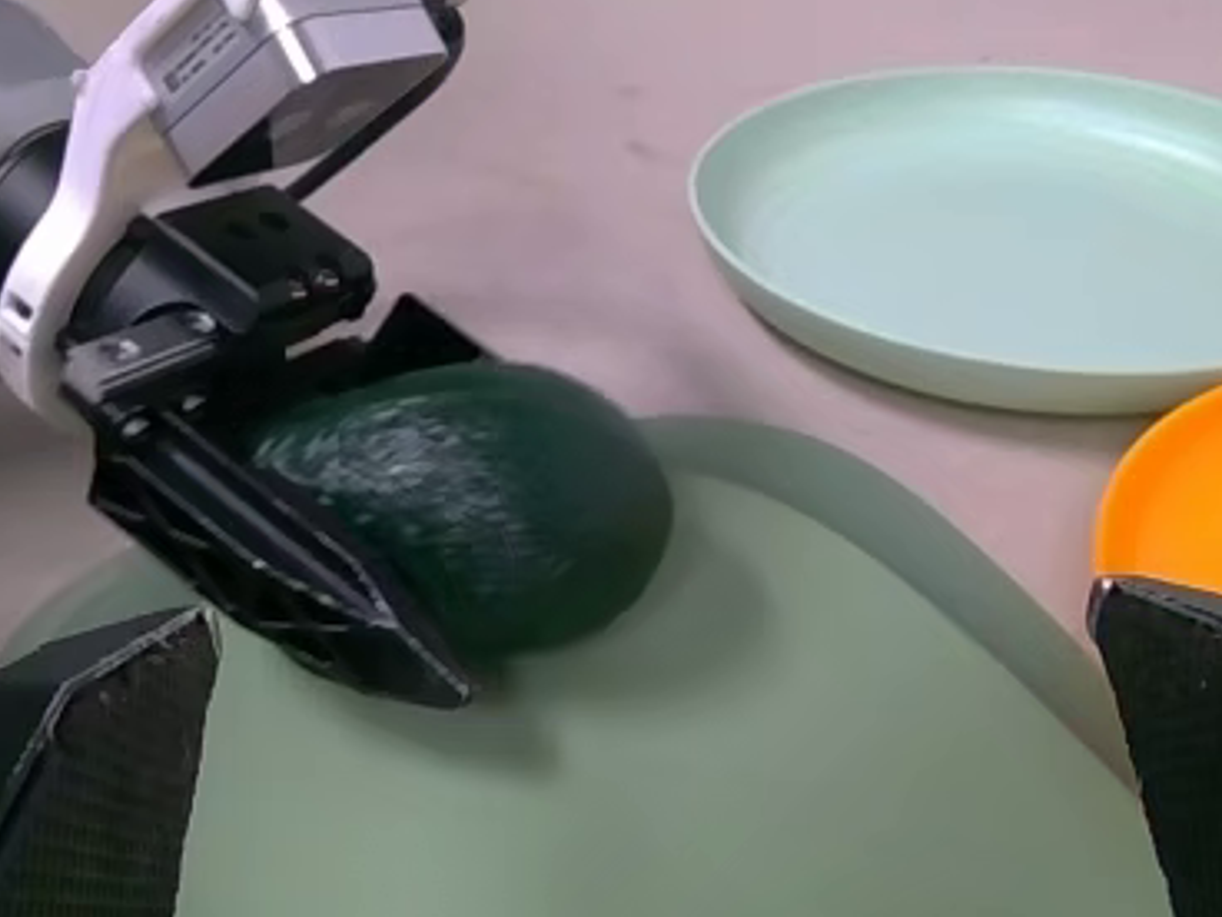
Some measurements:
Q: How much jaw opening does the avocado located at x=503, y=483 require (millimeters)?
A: Around 63 mm.
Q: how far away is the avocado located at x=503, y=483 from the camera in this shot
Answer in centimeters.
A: Around 23.6 cm.
